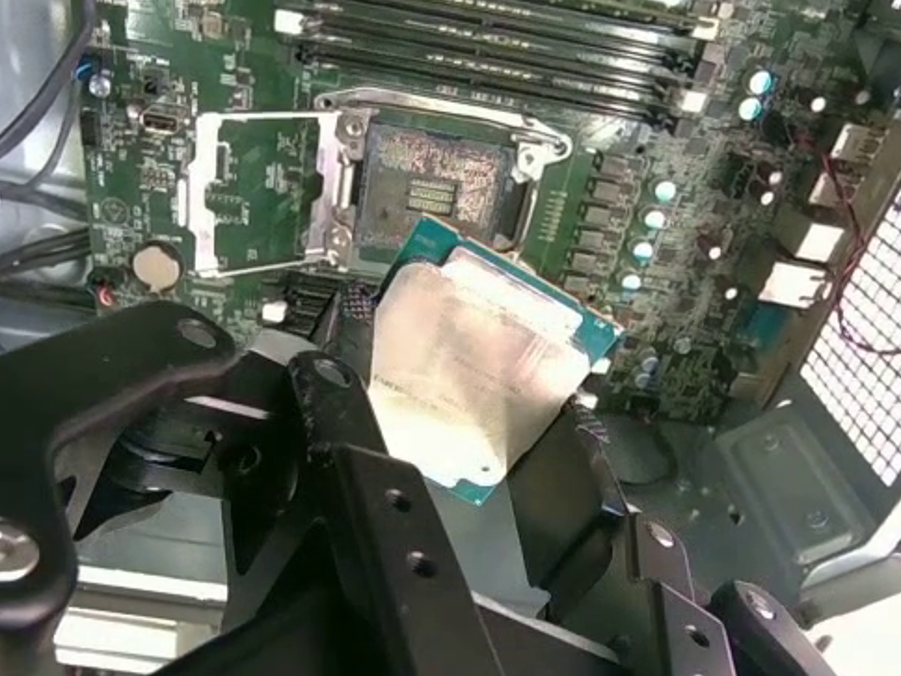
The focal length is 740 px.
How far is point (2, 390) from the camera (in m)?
0.078
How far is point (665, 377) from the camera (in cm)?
35.5
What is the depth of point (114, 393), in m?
0.085
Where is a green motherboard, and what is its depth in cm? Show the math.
Location: (604, 129)
Edge pixels: (90, 201), (780, 201)
Size in the image = 780 - 90 = 690 px
Actual size ≈ 28.7 cm
Distance = focal length · actual size / size in the image = 740 · 28.7 / 690 = 30.8 cm
